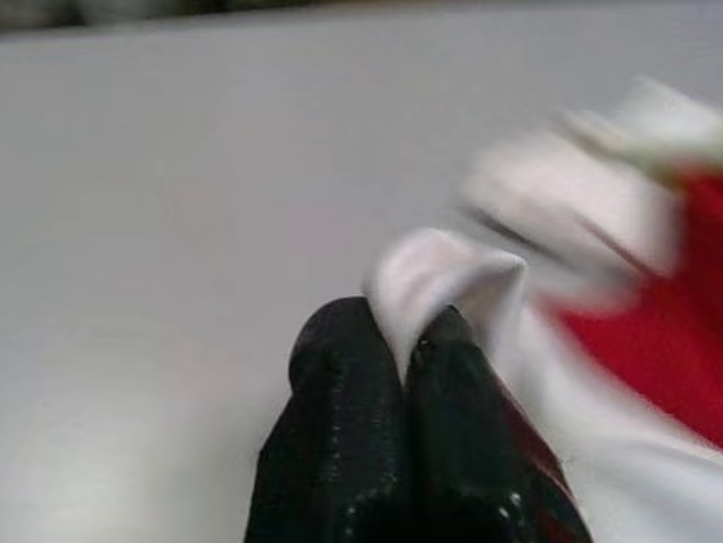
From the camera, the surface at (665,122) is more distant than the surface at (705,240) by 14.8 cm.
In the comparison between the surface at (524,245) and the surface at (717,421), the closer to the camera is the surface at (717,421).
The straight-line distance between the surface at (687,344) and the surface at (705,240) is 4.5 cm.
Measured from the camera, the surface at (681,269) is 24.5 cm away.
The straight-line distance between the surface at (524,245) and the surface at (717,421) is 12.9 cm.
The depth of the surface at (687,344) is 22.1 cm.
